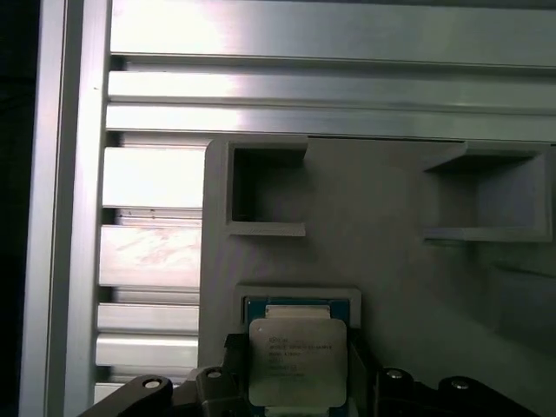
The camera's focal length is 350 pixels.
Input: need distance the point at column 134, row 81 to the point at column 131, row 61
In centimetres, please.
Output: about 1.2 centimetres
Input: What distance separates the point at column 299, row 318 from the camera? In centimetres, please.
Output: about 15.0 centimetres
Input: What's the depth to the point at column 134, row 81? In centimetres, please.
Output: about 17.9 centimetres
